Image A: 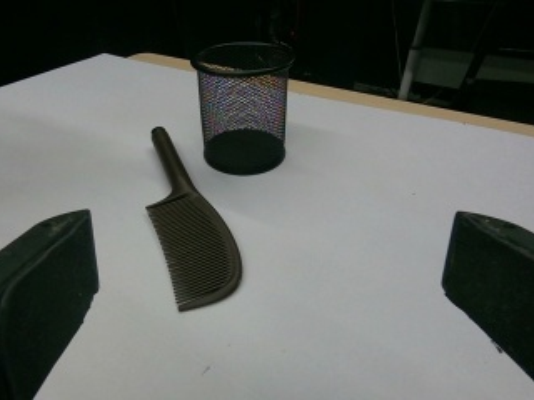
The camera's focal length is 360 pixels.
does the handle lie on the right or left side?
left
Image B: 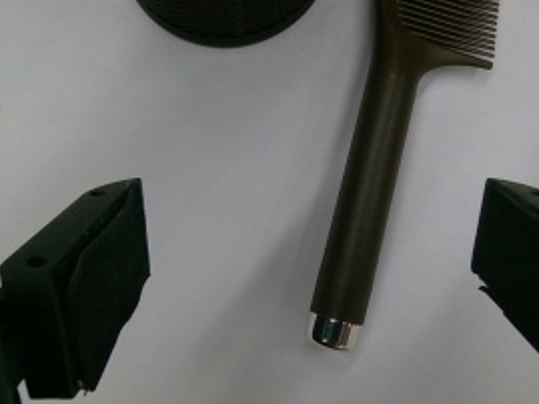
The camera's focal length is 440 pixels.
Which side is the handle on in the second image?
right
